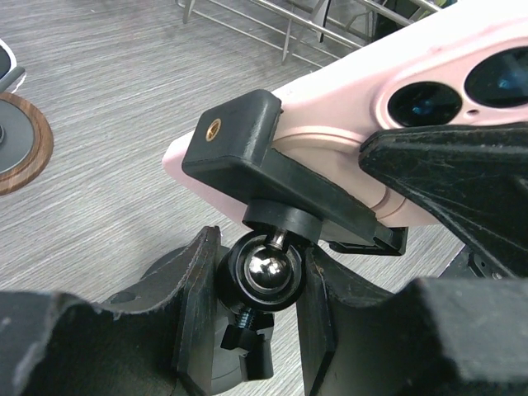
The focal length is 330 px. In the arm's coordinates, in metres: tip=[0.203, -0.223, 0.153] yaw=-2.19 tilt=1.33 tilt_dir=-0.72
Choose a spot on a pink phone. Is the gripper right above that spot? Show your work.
Pink phone: pixel (330, 132)
Where the gripper would land: (257, 239)
Offset right in the picture: about -0.004 m
Offset up in the picture: about 0.011 m
Picture right, in the arm's axes = (cos(yaw), sin(yaw)) = (cos(-2.19), sin(-2.19)) = (-0.580, -0.814)
Picture up, in the arm's axes = (-sin(yaw), cos(yaw)) = (0.814, -0.580)
Move = offset right * picture right + offset up * picture up = -0.004 * (-0.580, -0.814) + 0.011 * (0.814, -0.580) = (0.011, -0.003) m
Target = tip + move = (0.203, -0.223) + (0.011, -0.003) = (0.214, -0.226) m
Length of the move = sqrt(0.011^2 + (-0.003)^2) = 0.011 m
Lined up (within 0.02 m)? 0.011 < 0.02, so yes
